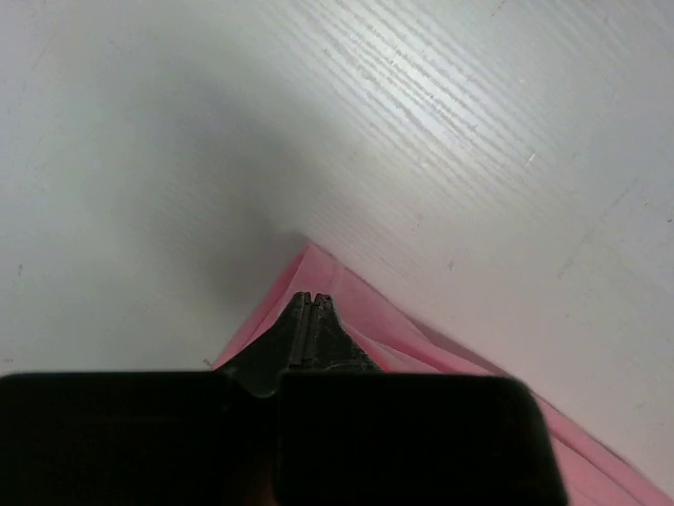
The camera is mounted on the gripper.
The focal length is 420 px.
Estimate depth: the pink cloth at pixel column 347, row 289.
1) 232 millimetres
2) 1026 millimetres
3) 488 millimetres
1
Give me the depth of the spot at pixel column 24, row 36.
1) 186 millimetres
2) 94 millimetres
1
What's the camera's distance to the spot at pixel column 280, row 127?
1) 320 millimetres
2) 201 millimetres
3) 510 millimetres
2
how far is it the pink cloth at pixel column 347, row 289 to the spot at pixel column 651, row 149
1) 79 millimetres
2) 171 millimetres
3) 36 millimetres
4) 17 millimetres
2
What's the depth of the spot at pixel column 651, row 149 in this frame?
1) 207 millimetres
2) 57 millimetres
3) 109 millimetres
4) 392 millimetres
1
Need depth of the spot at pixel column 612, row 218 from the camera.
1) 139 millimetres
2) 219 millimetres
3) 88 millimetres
2
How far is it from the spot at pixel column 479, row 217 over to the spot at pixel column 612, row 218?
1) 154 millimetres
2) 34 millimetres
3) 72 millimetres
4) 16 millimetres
3
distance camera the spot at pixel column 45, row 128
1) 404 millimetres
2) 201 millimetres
2
